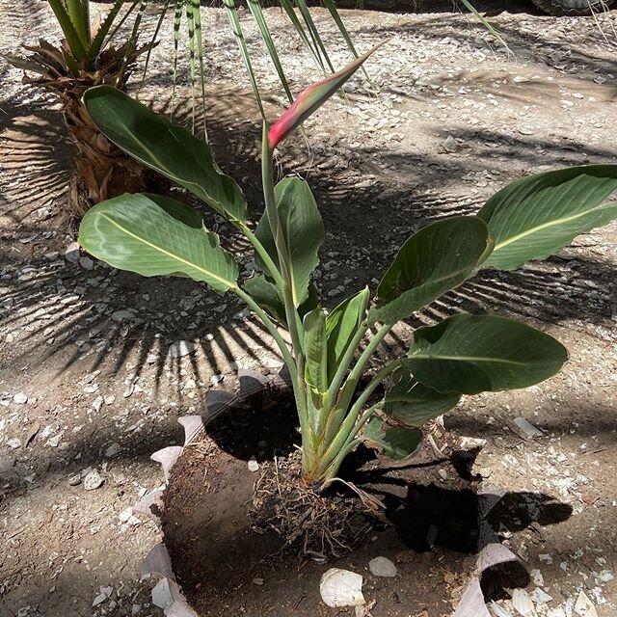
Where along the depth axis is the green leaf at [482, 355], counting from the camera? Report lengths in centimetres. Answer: 134.6 centimetres
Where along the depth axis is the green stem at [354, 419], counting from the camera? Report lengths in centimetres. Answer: 155.5 centimetres
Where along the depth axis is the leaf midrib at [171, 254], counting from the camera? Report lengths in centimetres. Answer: 153.1 centimetres
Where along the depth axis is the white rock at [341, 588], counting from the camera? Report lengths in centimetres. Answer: 154.6 centimetres
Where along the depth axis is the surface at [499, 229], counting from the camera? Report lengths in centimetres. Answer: 143.1 centimetres
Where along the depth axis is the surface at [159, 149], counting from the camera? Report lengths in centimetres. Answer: 148.1 centimetres
